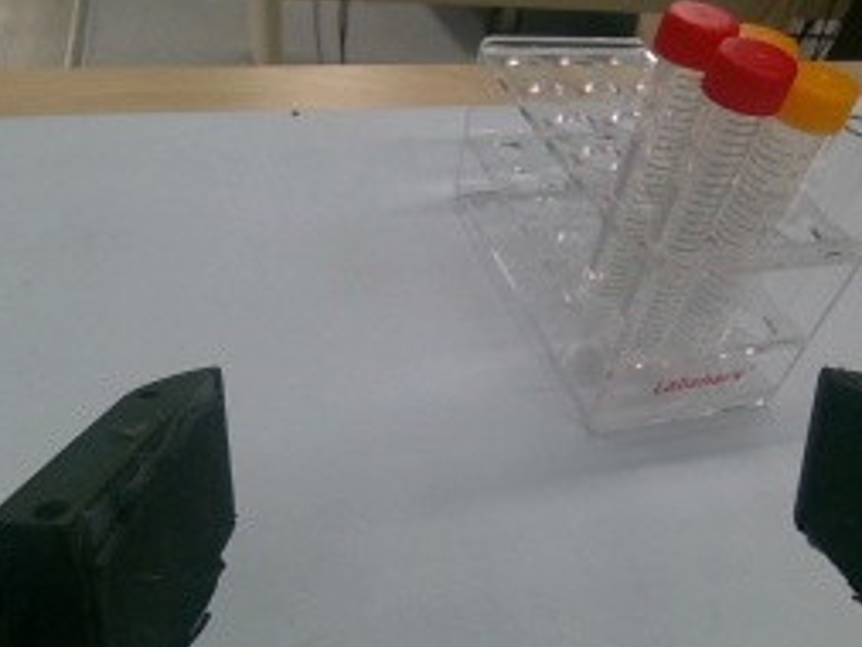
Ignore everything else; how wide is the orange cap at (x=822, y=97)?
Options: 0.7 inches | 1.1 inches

0.7 inches

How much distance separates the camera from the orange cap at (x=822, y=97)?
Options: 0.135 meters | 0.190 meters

0.190 meters

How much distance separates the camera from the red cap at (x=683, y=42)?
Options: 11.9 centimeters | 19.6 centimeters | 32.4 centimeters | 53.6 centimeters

19.6 centimeters

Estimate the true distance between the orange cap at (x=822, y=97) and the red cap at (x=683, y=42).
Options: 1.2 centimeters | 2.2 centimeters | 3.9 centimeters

3.9 centimeters

